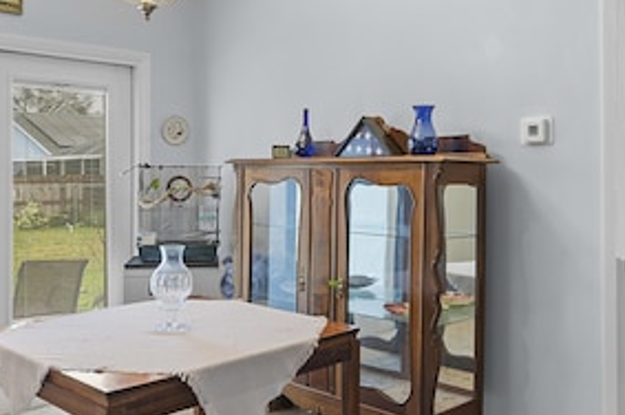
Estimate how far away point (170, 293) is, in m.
2.277
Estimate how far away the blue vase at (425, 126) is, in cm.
287.9
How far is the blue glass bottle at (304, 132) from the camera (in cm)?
342.0
